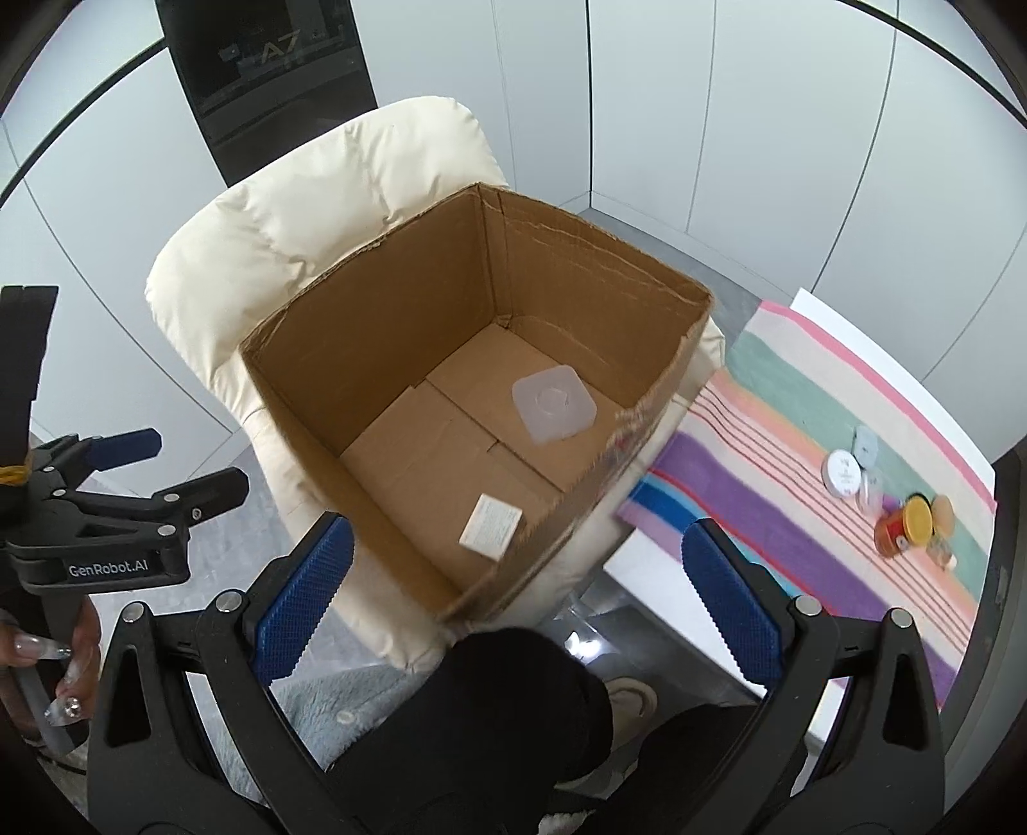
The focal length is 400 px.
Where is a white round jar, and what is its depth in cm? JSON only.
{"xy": [843, 474], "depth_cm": 32.6}
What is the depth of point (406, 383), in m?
0.48
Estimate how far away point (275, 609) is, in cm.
6.4
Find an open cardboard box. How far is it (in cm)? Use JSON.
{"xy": [398, 309], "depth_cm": 39.6}
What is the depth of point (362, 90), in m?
0.62
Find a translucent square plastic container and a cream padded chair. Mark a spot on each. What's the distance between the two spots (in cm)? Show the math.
Translucent square plastic container: at (554, 403), depth ≈ 44.0 cm
Cream padded chair: at (309, 212), depth ≈ 40.5 cm
Gap in the image plane ≈ 38.5 cm
Depth gap = 44.0 − 40.5 = 3.5 cm
Distance = √(gap in the image plane² + depth gap²) = √(38.5² + 3.5²) = 38.7 cm
